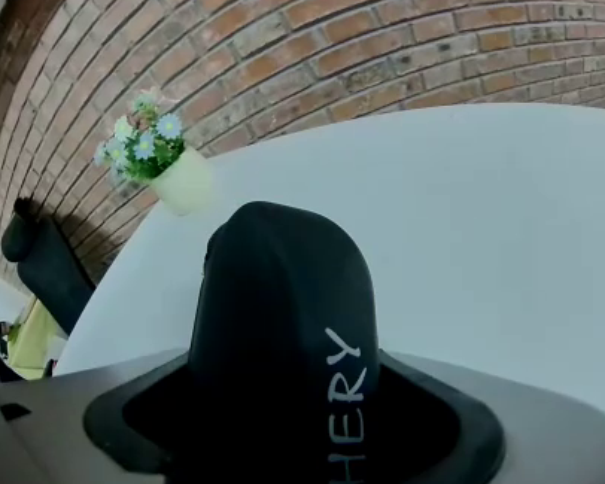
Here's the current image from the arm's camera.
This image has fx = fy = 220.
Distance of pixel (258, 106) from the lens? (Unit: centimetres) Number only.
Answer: 48
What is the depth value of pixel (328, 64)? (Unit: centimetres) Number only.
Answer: 42
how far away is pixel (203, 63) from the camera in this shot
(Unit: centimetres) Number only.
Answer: 39
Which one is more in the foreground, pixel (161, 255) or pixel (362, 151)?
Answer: pixel (362, 151)
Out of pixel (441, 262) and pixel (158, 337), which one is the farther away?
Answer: pixel (158, 337)
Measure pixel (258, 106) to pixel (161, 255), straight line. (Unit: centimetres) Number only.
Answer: 40
